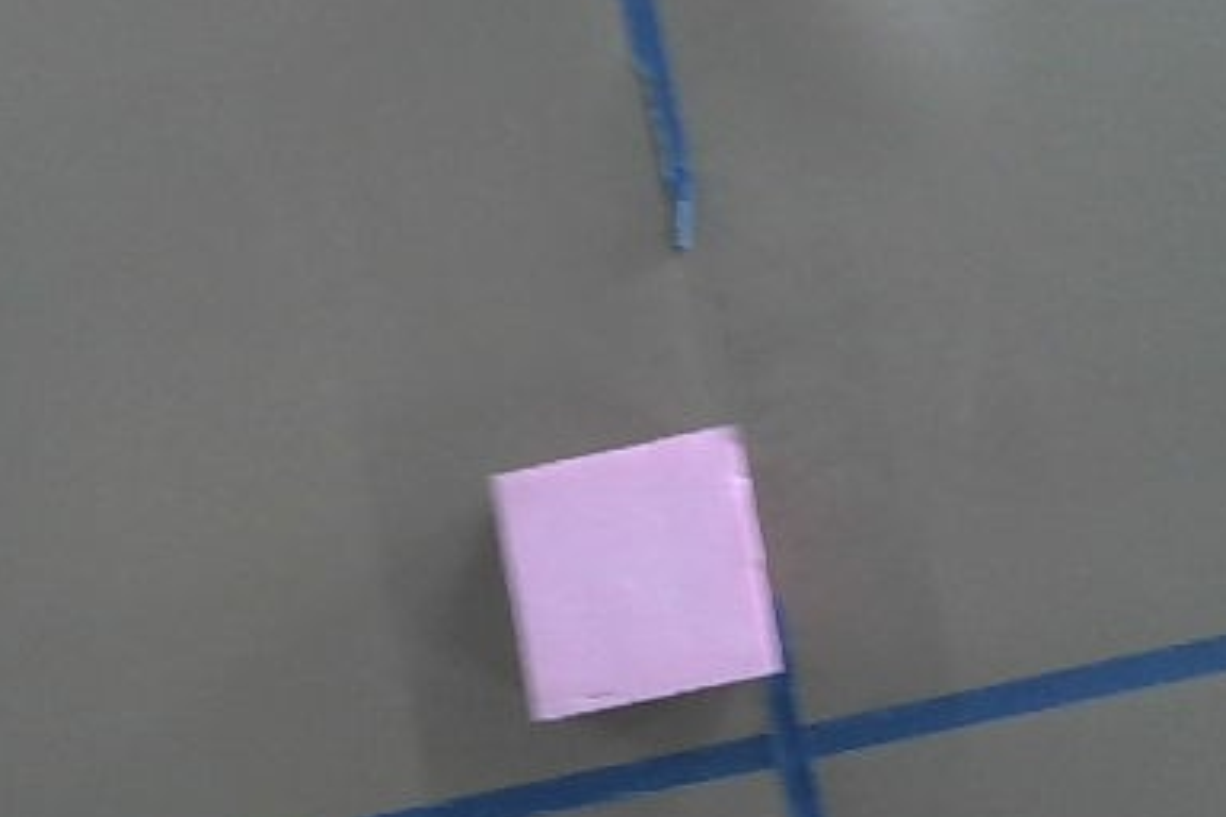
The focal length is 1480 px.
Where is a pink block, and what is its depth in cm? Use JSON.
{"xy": [630, 547], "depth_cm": 36.4}
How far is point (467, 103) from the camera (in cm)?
43.3
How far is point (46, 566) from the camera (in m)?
0.433
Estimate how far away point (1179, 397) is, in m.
0.415
